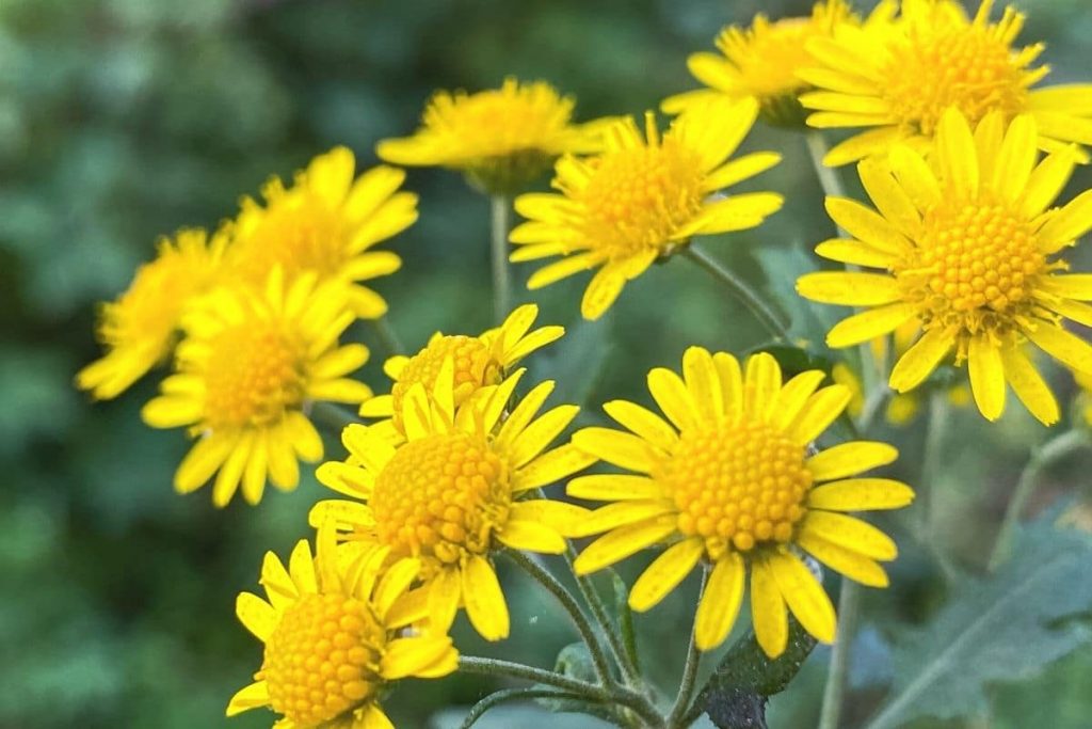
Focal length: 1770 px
the chrysanthemum flower at (738, 494) width, estimated: 1.0 in
straight-line distance the chrysanthemum flower at (738, 494) to the yellow petal at (720, 602): 0.3 in
